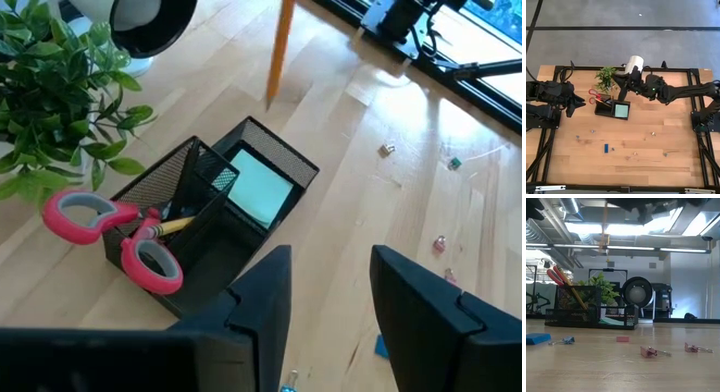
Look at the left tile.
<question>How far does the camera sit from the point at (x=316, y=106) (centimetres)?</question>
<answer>Estimated at 53.7 cm.</answer>
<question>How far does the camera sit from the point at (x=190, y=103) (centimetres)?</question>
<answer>Estimated at 46.5 cm.</answer>
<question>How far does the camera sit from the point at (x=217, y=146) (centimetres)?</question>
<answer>Estimated at 39.9 cm.</answer>
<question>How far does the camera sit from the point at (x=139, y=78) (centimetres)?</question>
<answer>Estimated at 46.1 cm.</answer>
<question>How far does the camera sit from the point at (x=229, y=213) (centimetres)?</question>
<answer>Estimated at 38.1 cm.</answer>
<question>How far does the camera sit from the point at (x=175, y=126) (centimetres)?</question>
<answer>Estimated at 44.2 cm.</answer>
